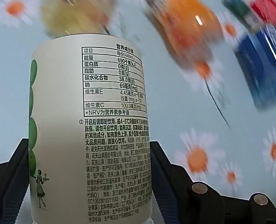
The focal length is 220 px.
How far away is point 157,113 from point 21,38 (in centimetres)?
16.0

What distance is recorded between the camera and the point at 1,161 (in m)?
0.165

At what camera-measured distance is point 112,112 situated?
8.7 cm

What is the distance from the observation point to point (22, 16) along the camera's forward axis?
0.669 feet

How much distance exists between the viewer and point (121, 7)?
0.243 metres

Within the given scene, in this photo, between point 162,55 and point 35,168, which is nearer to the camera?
point 35,168

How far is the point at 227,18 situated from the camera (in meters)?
0.297

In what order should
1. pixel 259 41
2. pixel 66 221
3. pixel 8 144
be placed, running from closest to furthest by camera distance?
pixel 66 221, pixel 8 144, pixel 259 41

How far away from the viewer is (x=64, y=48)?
85 millimetres

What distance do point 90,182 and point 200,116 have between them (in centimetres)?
17.9

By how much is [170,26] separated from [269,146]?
20.2 centimetres

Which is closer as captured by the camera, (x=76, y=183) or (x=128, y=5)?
(x=76, y=183)

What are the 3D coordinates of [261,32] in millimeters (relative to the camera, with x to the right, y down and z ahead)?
(157, -90, 230)

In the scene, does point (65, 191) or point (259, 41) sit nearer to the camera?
point (65, 191)

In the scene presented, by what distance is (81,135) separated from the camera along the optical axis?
0.266 feet

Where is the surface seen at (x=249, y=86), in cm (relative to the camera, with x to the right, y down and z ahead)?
(15.3, -3.0, 27.2)

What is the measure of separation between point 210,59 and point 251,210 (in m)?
0.222

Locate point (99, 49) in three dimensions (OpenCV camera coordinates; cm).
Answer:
(-1.6, -2.6, 8.9)

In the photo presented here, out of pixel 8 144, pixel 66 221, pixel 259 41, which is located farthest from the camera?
pixel 259 41

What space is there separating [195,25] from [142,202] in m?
0.173

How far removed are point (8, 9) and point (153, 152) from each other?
0.225 m

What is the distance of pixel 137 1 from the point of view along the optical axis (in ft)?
0.830

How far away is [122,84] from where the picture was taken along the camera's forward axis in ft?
0.303
